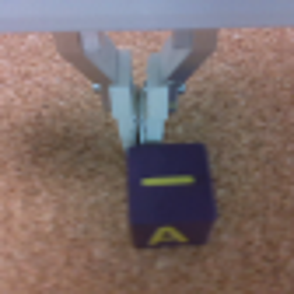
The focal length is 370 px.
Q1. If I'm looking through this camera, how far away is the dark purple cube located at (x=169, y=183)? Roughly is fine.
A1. 0.15 m

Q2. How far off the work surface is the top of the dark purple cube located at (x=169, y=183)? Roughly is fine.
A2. 0.04 m

